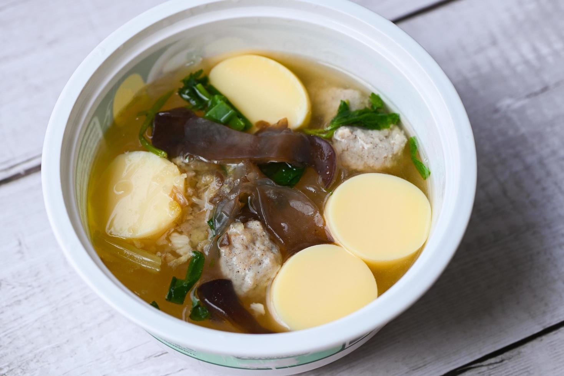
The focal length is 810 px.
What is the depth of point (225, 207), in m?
0.26
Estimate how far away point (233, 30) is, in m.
0.27
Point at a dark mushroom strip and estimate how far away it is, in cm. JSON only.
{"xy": [240, 143], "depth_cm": 26.8}
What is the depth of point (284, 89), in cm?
28.0
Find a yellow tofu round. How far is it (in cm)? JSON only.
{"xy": [320, 287], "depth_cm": 24.3}
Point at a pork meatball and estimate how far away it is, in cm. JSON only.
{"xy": [249, 257], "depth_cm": 24.7}
